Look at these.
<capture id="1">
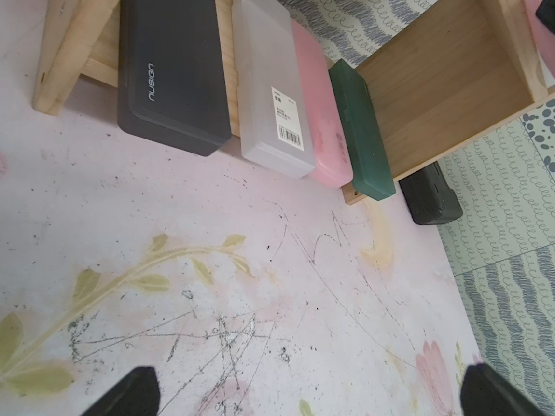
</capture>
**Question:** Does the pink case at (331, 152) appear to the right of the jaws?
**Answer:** yes

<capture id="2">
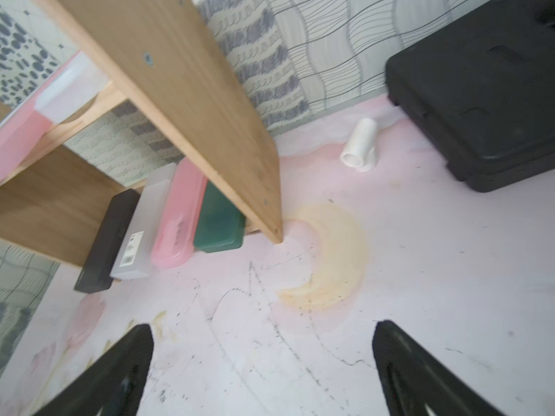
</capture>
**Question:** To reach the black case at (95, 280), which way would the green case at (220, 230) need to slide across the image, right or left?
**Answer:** left

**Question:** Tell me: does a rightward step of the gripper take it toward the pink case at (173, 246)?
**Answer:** no

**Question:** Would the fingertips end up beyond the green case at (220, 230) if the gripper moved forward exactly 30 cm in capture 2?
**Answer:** yes

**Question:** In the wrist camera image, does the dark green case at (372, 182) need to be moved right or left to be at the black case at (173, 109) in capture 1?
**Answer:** left

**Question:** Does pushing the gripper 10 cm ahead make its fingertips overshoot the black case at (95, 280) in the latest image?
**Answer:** no

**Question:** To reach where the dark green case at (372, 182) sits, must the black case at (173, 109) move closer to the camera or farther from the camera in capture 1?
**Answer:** farther

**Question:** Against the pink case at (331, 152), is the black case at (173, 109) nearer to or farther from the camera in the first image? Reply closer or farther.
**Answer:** closer

